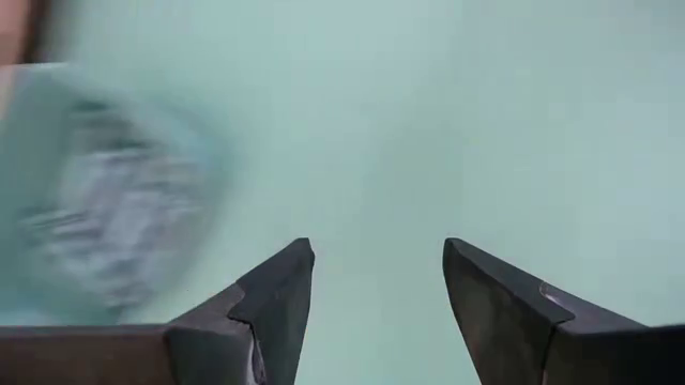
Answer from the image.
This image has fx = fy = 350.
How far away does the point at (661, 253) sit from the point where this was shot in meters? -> Approximately 0.233 m.
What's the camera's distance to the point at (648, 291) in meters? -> Close to 0.237 m.
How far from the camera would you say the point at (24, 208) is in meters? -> Around 0.200 m.
